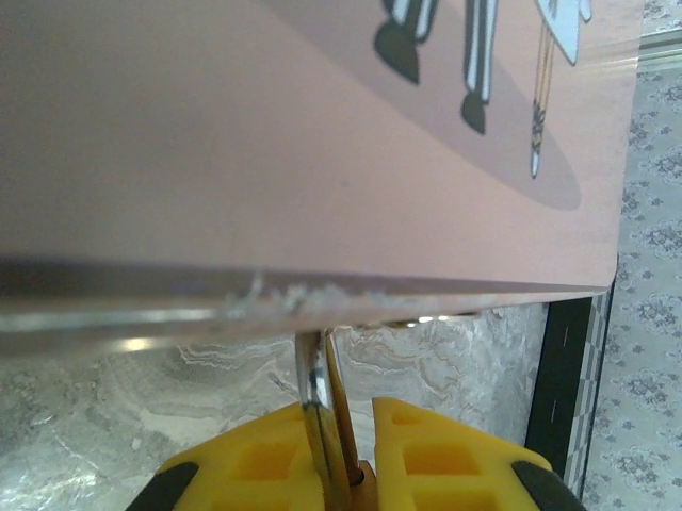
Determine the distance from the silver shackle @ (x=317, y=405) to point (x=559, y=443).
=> The segment joining the silver shackle @ (x=317, y=405) and point (x=559, y=443) has a length of 17.7 in.
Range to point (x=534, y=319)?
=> Along the camera's viewing axis, point (x=534, y=319) is 16.4 in out.
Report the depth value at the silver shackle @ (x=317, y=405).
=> The estimated depth of the silver shackle @ (x=317, y=405) from the camera is 2.5 in.
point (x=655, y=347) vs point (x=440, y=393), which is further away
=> When point (x=655, y=347) and point (x=440, y=393) are compared by camera distance, the farther is point (x=655, y=347).
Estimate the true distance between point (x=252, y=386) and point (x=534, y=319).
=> As the crow flies, point (x=252, y=386) to point (x=534, y=319) is 14.0 in.
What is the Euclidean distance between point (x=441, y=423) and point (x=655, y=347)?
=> The distance from point (x=441, y=423) to point (x=655, y=347) is 27.8 in.
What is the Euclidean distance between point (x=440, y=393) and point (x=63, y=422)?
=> The straight-line distance between point (x=440, y=393) and point (x=63, y=422) is 8.1 in.
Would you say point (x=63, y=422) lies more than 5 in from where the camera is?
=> No
